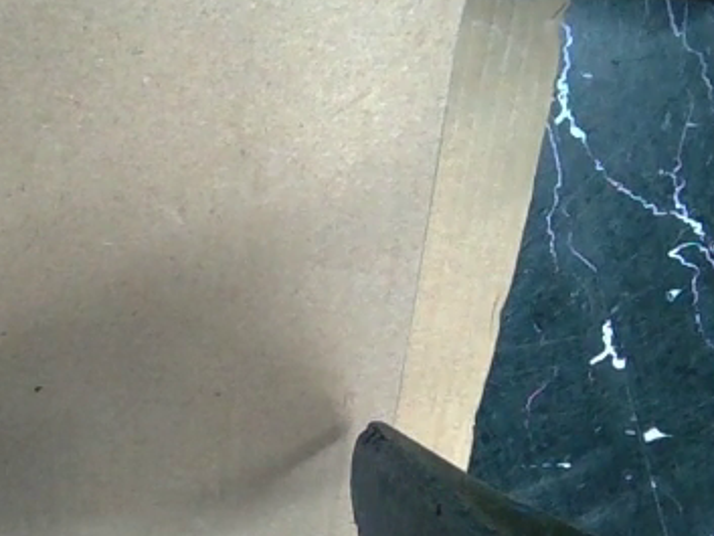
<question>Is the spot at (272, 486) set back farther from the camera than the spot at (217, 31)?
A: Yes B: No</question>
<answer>A</answer>
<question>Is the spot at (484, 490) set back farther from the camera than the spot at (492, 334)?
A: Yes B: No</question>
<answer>B</answer>
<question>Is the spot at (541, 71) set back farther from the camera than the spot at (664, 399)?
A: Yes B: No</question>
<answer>B</answer>
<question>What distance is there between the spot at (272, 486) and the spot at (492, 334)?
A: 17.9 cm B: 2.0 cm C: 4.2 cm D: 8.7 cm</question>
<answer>D</answer>
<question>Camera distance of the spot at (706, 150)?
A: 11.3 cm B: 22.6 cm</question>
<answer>B</answer>
